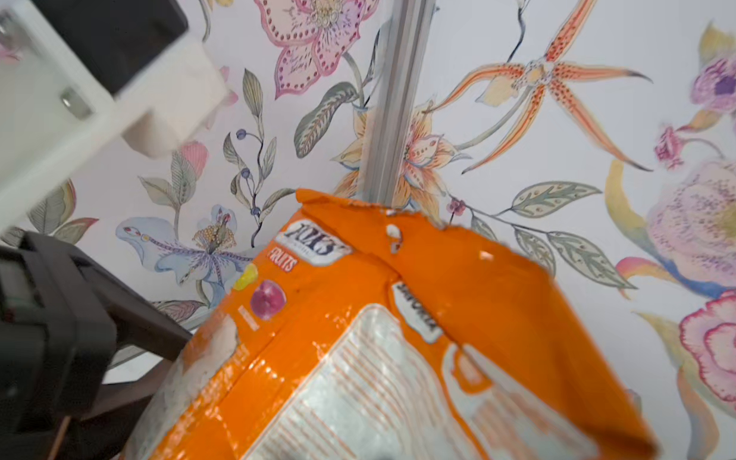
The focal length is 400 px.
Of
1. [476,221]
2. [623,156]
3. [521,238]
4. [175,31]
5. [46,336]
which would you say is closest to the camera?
[46,336]

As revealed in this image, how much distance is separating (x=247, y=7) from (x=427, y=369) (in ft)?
1.235

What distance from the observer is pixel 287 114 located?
1.503 feet

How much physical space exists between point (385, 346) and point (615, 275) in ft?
1.366

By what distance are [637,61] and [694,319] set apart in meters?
0.216

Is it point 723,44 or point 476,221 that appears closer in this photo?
point 723,44

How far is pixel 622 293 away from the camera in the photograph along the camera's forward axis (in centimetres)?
43.6

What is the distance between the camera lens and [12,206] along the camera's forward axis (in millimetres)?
76

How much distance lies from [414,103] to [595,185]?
23.0cm

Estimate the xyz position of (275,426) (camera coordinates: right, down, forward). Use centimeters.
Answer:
(-2.3, 4.4, 9.0)

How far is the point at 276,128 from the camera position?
0.459 m

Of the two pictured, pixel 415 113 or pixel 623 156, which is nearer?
pixel 623 156

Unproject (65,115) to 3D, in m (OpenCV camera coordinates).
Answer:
(-0.068, -0.024, 0.083)

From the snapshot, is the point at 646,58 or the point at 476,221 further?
the point at 476,221

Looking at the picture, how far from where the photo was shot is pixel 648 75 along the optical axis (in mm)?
376

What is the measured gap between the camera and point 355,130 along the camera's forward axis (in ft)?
1.788

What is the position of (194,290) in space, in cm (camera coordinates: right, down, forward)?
(-23.1, 7.4, 49.5)

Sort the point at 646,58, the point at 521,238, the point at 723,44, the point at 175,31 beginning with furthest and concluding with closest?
the point at 521,238
the point at 646,58
the point at 723,44
the point at 175,31

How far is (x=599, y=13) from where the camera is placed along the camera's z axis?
386 millimetres

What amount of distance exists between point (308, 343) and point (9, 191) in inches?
2.91

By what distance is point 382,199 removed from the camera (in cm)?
61.9

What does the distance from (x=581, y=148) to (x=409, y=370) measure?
1.305 feet

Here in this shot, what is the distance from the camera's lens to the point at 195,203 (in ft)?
1.424
